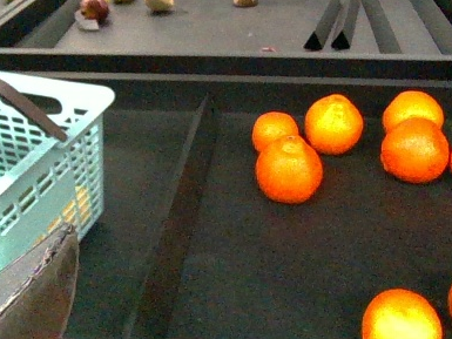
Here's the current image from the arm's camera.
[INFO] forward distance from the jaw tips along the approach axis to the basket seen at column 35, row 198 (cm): 31.4
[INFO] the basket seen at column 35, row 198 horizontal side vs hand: left
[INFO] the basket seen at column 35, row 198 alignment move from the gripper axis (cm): 21.3 left, 22.9 down
